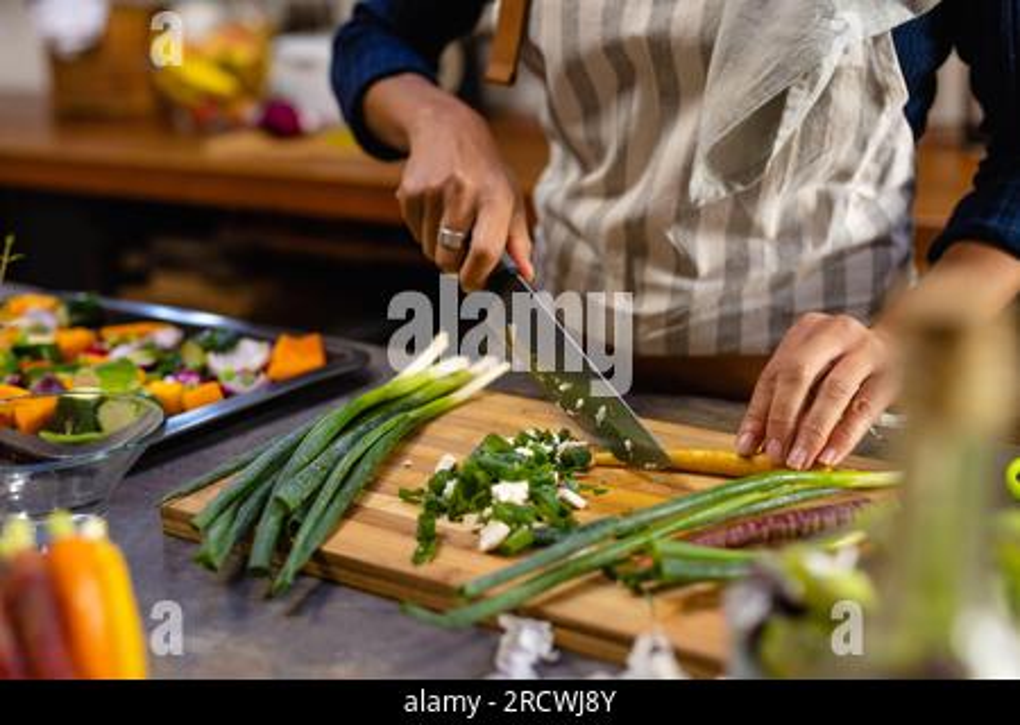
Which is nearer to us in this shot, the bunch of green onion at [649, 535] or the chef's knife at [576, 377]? The bunch of green onion sits closer.
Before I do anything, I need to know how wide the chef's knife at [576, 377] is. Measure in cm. Around 4 cm across.
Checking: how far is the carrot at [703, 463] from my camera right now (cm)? The carrot at [703, 463] sits about 137 cm away.
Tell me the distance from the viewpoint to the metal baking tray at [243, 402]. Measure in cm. That's 154 cm.
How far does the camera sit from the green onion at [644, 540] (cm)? Roughly 120 cm.
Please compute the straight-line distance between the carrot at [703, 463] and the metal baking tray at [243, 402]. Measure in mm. I get 393 mm.
